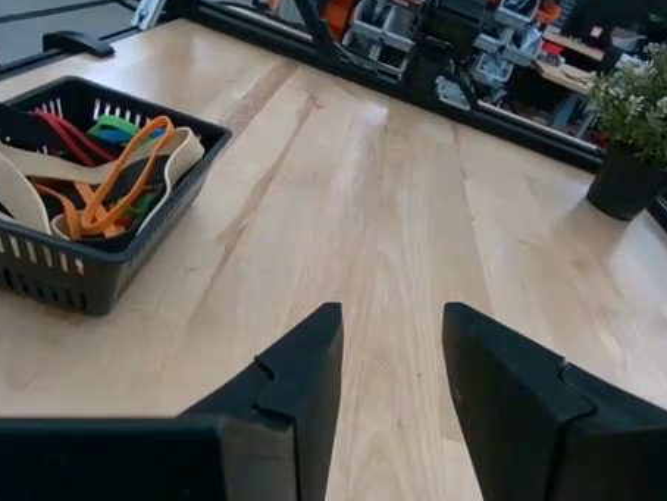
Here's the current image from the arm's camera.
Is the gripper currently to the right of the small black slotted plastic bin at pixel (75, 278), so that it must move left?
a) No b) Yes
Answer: b)
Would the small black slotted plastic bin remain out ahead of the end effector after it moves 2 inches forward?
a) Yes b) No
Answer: a)
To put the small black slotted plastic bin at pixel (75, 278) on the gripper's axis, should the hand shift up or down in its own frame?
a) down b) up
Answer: a)
